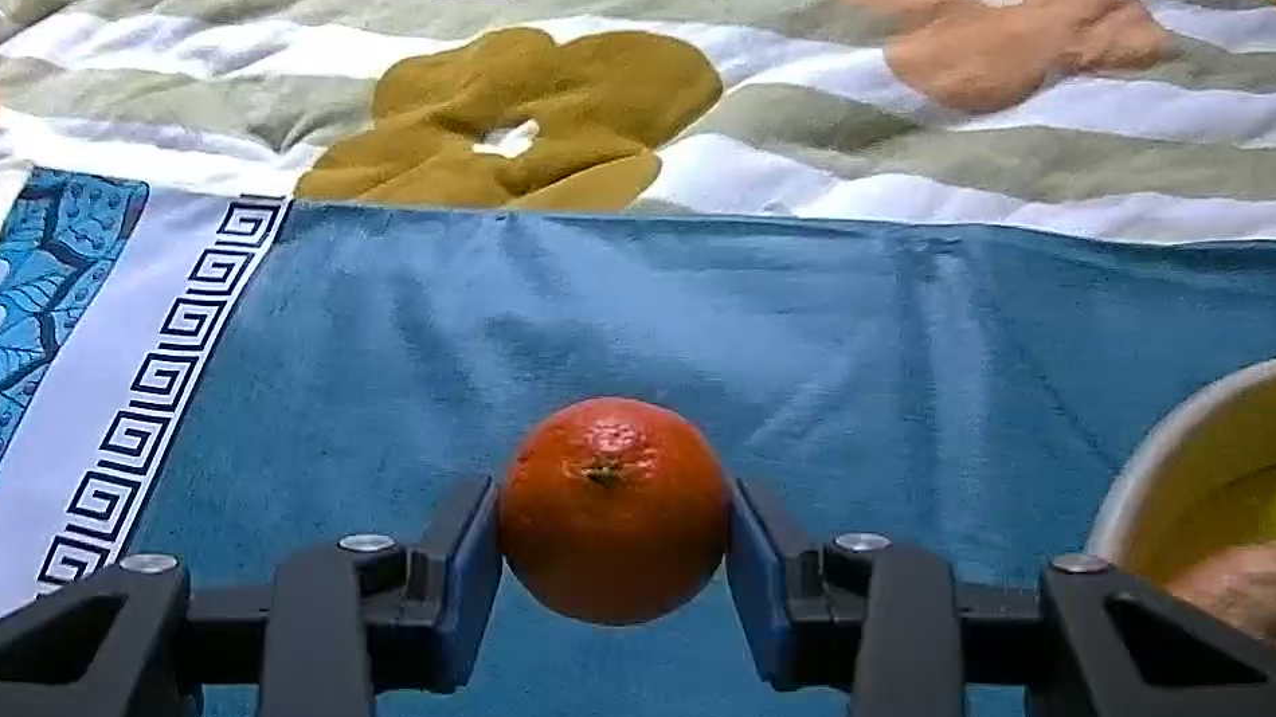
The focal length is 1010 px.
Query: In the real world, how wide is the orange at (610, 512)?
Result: Somewhere near 2.9 centimetres.
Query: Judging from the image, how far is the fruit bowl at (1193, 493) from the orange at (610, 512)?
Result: Just about 19.1 centimetres.
